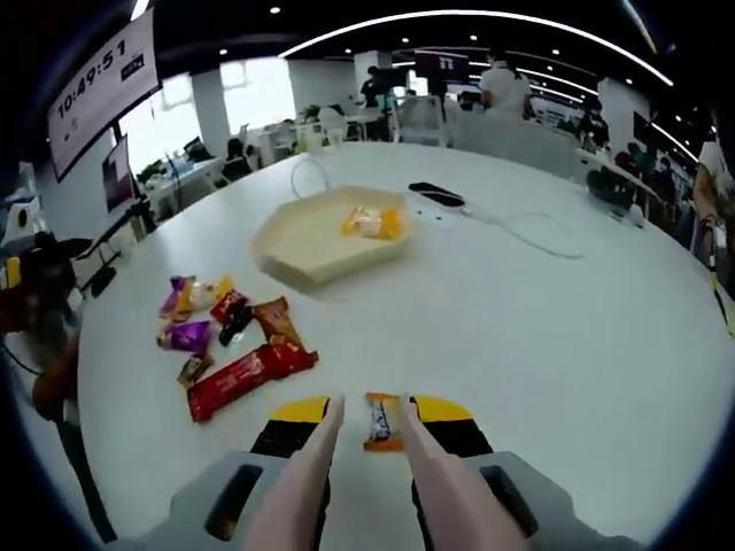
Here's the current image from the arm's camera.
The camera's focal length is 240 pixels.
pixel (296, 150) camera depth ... 141.9 in
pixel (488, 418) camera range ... 5.4 in
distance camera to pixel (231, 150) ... 75.1 in
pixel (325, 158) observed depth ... 28.7 in
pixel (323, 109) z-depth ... 106.4 in
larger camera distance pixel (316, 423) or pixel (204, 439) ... pixel (204, 439)
